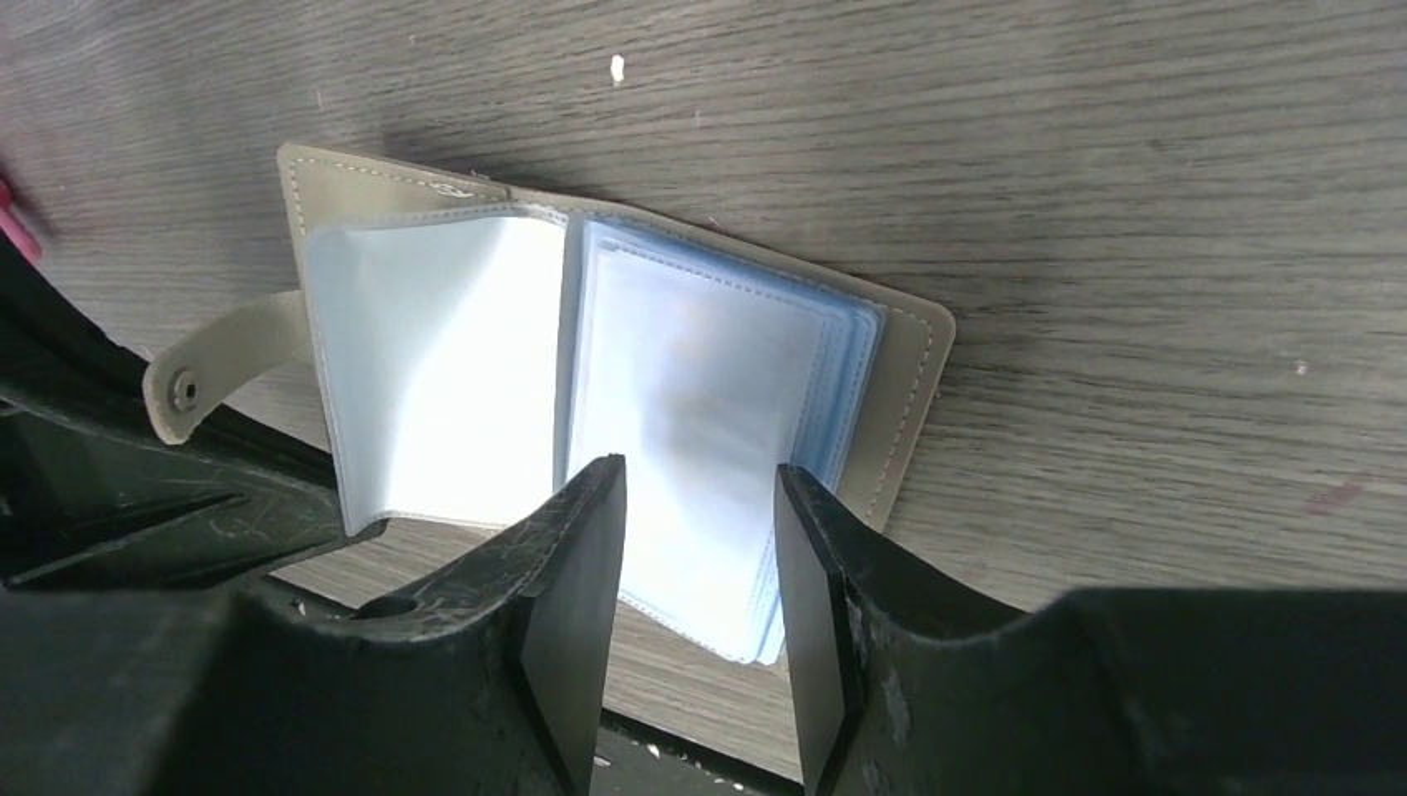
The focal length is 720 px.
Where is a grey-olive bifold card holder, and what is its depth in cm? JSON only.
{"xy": [535, 330], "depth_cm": 17.2}
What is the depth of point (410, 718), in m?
0.05
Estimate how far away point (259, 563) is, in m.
0.20
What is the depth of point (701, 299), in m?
0.15
